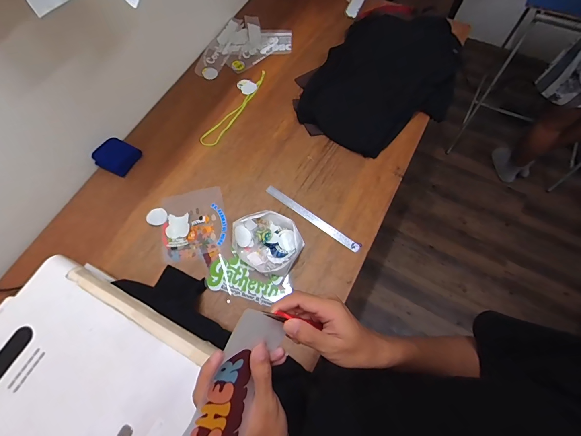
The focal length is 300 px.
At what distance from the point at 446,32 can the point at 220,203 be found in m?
0.959

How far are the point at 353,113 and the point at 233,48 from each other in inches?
23.76

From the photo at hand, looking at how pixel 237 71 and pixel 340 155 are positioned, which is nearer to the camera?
pixel 340 155

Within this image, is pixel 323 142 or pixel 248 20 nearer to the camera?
pixel 323 142

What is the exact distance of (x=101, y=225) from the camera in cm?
92.0

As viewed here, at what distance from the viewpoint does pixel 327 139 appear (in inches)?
39.64

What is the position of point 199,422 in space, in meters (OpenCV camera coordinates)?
(-0.080, 0.180, 0.262)

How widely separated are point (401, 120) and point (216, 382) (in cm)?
98.1

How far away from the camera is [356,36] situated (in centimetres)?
113.3

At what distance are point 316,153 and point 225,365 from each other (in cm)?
81.0

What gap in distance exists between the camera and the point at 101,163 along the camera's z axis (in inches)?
38.46

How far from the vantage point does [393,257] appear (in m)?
1.637

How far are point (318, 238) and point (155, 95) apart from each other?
0.806 metres

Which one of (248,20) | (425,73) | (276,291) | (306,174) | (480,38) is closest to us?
(276,291)

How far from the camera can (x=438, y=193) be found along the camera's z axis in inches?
70.37

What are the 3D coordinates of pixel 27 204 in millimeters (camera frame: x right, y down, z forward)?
(-786, -41, 889)

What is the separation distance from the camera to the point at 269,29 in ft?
4.125

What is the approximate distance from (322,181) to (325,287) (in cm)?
33.8

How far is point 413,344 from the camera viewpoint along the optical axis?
0.382 metres

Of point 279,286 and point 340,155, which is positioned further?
point 340,155

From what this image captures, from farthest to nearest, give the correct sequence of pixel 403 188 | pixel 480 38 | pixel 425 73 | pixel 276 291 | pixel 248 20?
pixel 480 38, pixel 403 188, pixel 248 20, pixel 425 73, pixel 276 291

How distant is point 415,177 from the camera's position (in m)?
1.794

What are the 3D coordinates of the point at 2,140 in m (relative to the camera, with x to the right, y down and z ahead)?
(-0.781, -0.210, 0.808)
